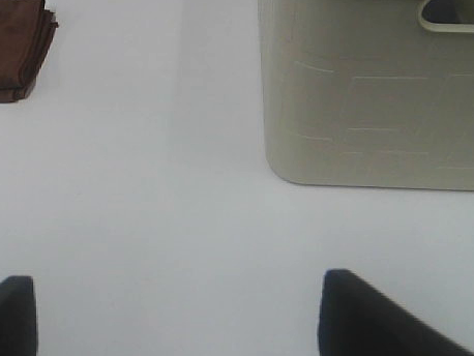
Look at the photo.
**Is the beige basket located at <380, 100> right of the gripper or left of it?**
right

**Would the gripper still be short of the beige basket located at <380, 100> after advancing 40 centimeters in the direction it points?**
No.

